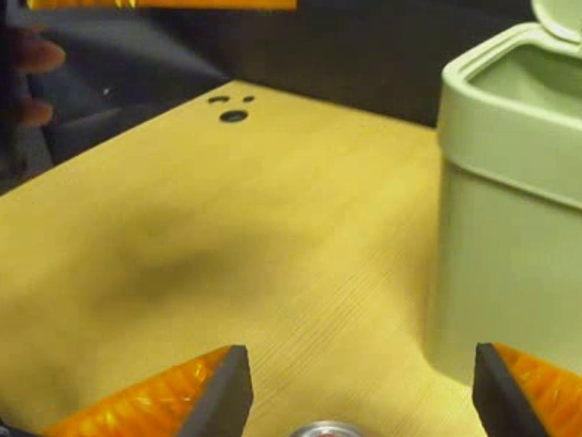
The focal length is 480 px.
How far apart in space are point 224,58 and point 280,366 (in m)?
0.68

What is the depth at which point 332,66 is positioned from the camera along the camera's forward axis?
0.71m

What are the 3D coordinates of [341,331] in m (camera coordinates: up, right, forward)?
(-0.121, 0.044, 0.426)

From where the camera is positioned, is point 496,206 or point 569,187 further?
point 496,206

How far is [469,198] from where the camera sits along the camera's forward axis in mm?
247

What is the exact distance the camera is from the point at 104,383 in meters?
0.39

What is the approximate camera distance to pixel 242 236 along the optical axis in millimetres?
551

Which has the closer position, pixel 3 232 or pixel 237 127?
pixel 3 232

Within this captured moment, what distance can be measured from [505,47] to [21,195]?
71.4 centimetres

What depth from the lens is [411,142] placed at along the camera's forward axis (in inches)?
27.16

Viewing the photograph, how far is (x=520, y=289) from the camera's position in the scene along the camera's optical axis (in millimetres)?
262

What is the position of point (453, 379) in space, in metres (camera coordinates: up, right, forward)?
(-0.161, 0.133, 0.365)

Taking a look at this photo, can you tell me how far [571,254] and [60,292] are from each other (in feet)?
1.67

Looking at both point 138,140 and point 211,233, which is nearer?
point 211,233

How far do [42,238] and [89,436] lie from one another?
1.844 feet

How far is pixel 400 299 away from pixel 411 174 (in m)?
0.24

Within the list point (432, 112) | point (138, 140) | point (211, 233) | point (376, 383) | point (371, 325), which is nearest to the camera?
point (376, 383)

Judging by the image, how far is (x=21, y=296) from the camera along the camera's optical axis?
491 mm

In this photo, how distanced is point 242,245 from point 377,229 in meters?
0.16

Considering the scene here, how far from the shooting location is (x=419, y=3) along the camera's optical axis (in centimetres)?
52.0

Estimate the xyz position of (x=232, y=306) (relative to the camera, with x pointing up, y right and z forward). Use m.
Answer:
(-0.102, -0.061, 0.466)

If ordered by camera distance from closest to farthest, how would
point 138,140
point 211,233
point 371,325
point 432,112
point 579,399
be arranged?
point 579,399 → point 371,325 → point 211,233 → point 432,112 → point 138,140

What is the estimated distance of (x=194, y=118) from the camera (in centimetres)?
82.9
